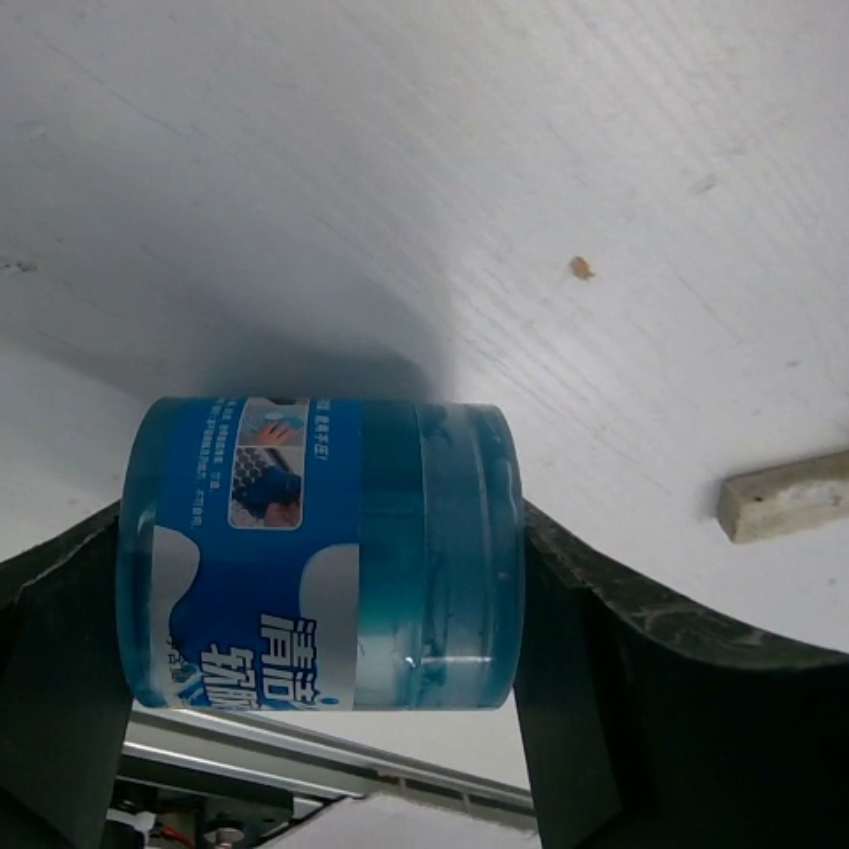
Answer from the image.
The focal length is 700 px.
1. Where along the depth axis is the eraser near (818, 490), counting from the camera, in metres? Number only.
0.199
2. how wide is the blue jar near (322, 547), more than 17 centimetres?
no
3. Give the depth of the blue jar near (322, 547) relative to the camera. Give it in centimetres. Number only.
11.5
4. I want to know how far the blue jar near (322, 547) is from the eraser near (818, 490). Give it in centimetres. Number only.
16.3
